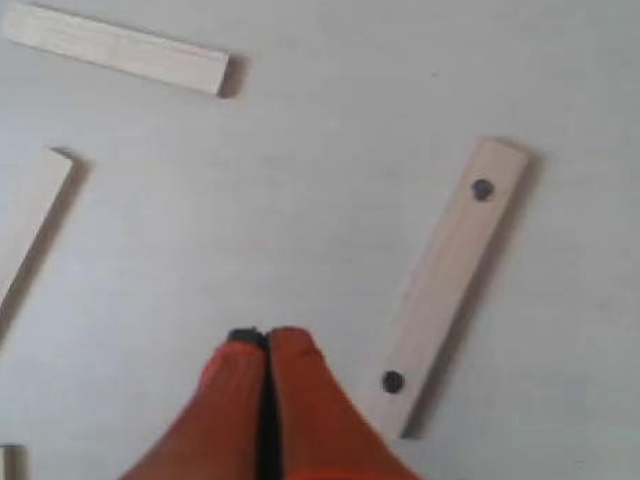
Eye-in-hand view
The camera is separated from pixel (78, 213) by 28.2 cm.
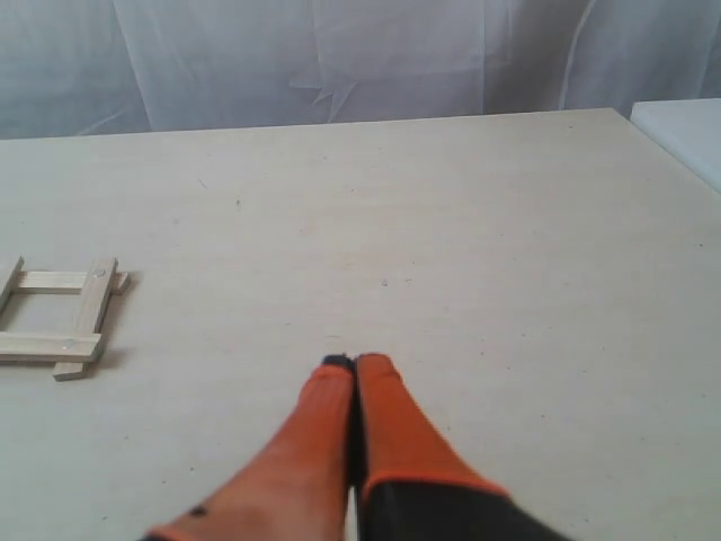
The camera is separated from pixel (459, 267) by 42.9 cm.
